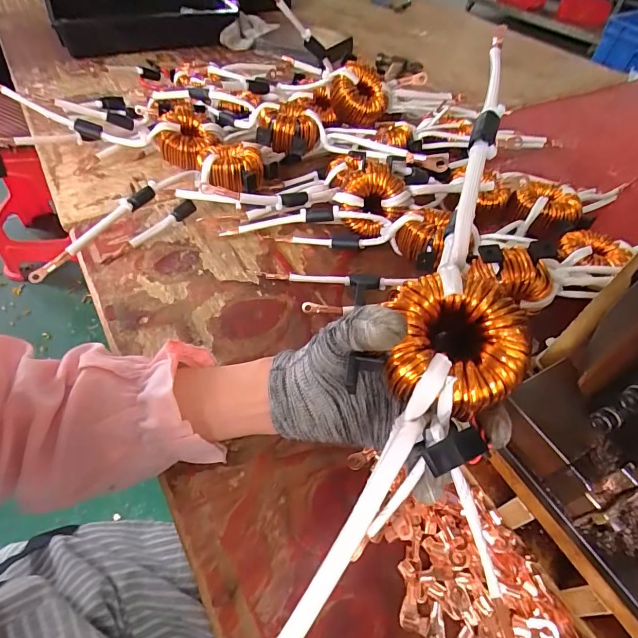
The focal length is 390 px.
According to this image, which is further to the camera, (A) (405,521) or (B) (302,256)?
(B) (302,256)

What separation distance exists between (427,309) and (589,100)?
2.731 feet

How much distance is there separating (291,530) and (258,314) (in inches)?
7.68

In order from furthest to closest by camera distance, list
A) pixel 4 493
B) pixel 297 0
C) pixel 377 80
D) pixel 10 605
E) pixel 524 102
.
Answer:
pixel 297 0 > pixel 524 102 > pixel 377 80 > pixel 10 605 > pixel 4 493

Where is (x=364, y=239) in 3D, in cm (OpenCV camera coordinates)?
(5.1, -8.8, 43.6)

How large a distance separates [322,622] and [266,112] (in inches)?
19.99

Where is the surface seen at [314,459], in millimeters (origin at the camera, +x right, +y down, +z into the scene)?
(-4, 109, 304)

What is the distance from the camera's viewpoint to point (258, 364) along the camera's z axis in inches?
10.79

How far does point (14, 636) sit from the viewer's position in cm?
27.1

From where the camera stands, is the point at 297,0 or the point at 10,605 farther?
the point at 297,0

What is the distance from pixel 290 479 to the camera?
29.4cm

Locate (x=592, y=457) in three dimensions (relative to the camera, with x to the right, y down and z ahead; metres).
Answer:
(0.152, 0.077, 0.218)

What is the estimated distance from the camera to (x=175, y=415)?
0.24m

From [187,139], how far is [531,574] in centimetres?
55.0

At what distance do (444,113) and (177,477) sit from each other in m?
0.56

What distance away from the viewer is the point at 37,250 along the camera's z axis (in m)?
1.20

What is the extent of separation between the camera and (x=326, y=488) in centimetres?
29.2

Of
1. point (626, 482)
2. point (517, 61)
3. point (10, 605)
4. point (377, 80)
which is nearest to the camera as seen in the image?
point (626, 482)

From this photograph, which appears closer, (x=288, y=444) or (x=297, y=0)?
(x=288, y=444)

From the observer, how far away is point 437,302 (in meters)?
0.21

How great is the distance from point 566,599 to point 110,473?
300 millimetres

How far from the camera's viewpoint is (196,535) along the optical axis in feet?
0.87

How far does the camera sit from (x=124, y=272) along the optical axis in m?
0.41
